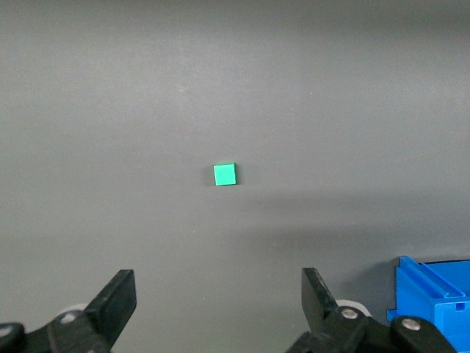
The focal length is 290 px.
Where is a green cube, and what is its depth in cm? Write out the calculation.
Location: (224, 172)
Edge pixels: (214, 175), (235, 173)
Span in the image = sqrt((235 - 214)^2 + (175 - 173)^2) = 21 px
True span ≈ 3.8 cm
Distance = focal length * true span / span in the image = 290 * 3.8 / 21 = 52.5 cm
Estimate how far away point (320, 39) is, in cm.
48.7
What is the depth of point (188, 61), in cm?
49.9
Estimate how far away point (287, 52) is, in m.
0.492
